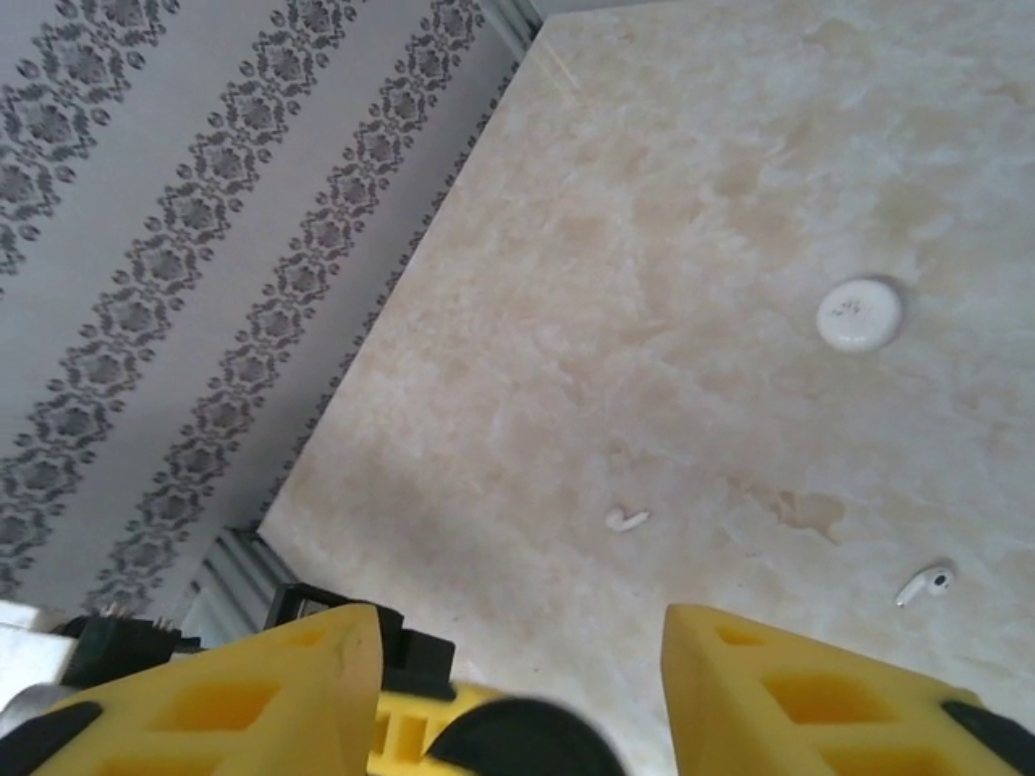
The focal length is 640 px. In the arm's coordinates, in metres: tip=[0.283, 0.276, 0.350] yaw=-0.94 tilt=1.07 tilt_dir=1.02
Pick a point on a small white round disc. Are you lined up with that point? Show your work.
Small white round disc: pixel (861, 314)
Going straight down, the gripper lands at: (879, 704)
Error right in the image ≈ 0.047 m (measured parallel to the ground, though from here the point appears left of the landing spot)
Error up in the image ≈ 0.221 m
Image right, in the arm's axes = (cos(yaw), sin(yaw)) = (cos(-0.94), sin(-0.94)) = (0.590, -0.808)
Image up, in the arm's axes = (-sin(yaw), cos(yaw)) = (0.808, 0.590)
Move = error right * image right + error up * image up = 0.047 * (0.590, -0.808) + 0.221 * (0.808, 0.590) = (0.206, 0.092) m
Target = tip + move = (0.283, 0.276) + (0.206, 0.092) = (0.489, 0.368) m
Length of the move = sqrt(0.206^2 + 0.092^2) = 0.226 m
Lined up (within 0.02 m)? 0.226 >= 0.02, so no
